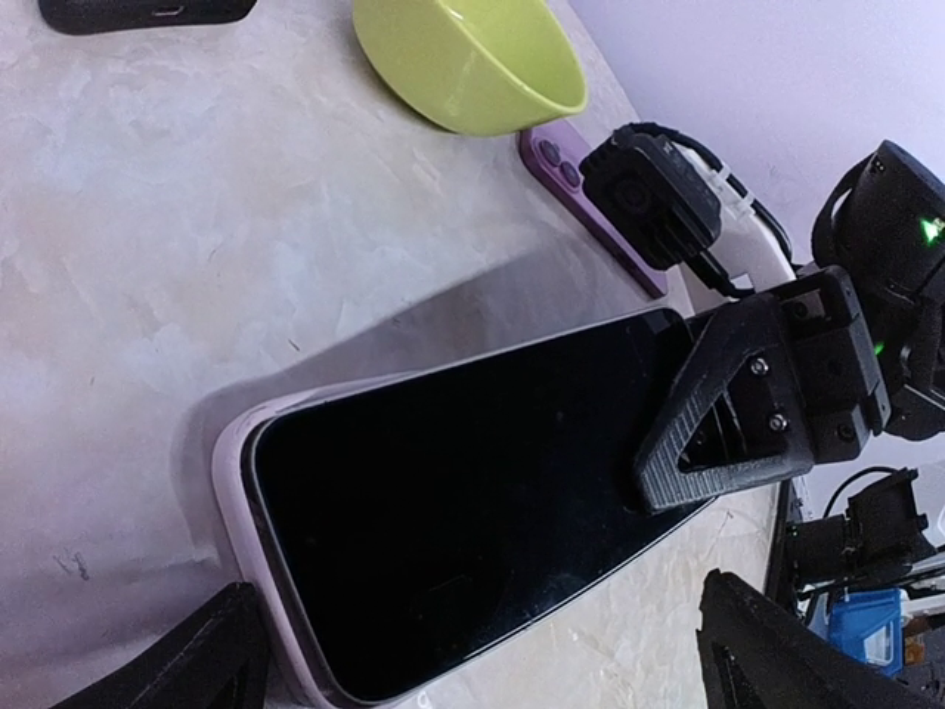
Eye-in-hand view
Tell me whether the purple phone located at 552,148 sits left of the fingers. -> no
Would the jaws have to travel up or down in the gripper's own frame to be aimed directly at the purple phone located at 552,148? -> up
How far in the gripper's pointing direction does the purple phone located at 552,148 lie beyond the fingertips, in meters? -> approx. 0.218 meters
